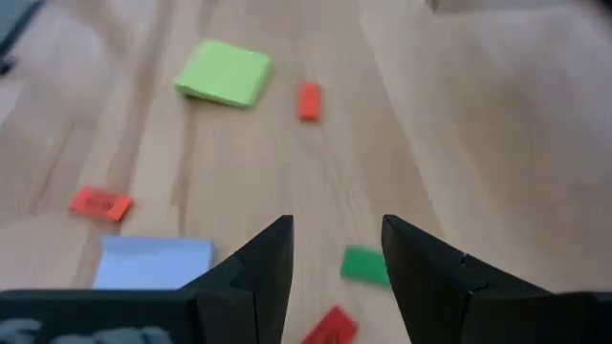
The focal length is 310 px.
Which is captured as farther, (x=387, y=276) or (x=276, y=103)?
(x=276, y=103)

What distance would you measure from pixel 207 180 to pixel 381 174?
141mm

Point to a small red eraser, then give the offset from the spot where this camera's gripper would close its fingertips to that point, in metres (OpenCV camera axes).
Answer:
(331,328), offset (0.005, 0.076, 0.079)

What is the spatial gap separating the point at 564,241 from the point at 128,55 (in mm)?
448

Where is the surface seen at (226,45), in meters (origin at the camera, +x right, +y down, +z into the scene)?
(-0.086, -0.136, 0.328)

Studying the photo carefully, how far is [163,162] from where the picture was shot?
26.4 centimetres

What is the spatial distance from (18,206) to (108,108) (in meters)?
0.114

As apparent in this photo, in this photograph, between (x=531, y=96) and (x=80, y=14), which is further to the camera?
(x=80, y=14)

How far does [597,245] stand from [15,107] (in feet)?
1.697

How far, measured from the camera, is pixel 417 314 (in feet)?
0.259

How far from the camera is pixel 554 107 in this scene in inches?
11.37

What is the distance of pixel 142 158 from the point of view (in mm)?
267

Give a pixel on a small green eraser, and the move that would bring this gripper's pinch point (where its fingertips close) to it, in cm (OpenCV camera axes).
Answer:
(364,265), offset (2.9, 4.3, 9.9)

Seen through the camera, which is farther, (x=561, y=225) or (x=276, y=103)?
(x=276, y=103)

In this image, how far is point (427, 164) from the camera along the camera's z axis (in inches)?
10.07

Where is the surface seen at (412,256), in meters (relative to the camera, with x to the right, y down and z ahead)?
(0.028, 0.022, 0.081)

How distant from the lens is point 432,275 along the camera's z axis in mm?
71

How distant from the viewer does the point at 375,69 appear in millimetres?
325

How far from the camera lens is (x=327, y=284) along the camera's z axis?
205 millimetres
